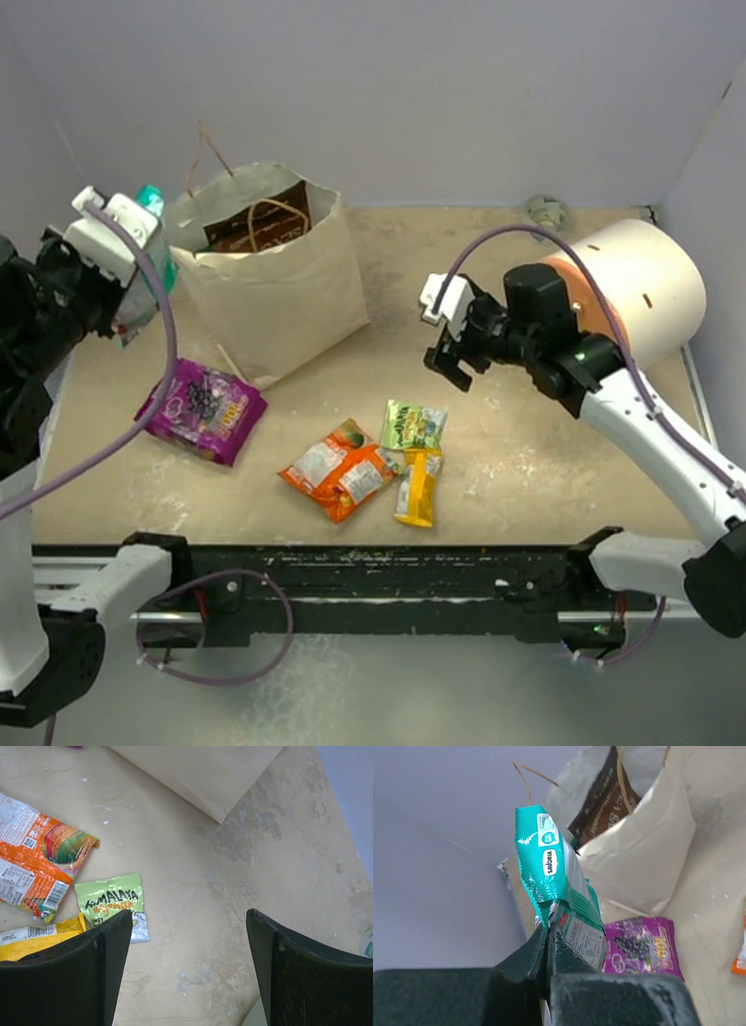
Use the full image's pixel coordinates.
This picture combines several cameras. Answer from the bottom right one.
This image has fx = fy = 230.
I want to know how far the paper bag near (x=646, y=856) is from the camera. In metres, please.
0.37

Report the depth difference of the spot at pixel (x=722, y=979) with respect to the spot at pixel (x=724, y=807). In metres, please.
-0.10

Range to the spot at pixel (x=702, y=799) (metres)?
0.56

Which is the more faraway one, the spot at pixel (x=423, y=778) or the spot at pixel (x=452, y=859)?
spot at pixel (x=452, y=859)

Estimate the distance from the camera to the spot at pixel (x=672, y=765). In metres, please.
0.32

